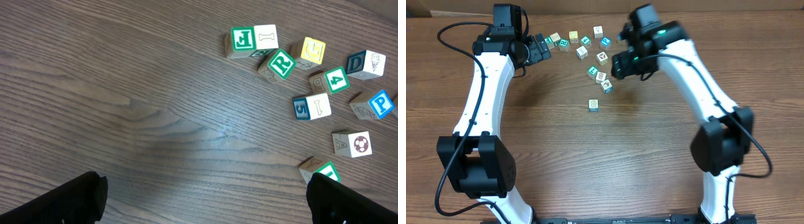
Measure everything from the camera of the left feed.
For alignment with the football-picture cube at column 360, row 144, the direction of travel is right.
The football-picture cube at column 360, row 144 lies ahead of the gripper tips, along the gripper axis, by 15 centimeters.
